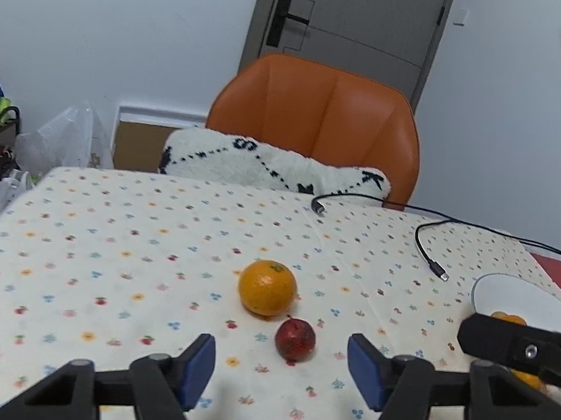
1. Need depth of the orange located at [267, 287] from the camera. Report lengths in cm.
About 22.8 cm.
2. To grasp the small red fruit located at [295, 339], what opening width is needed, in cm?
I'd say 2.7 cm.
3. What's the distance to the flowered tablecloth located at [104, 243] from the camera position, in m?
It's 0.259 m away.
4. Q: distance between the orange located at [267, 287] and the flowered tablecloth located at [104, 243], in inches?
Somewhere around 5.4 in.
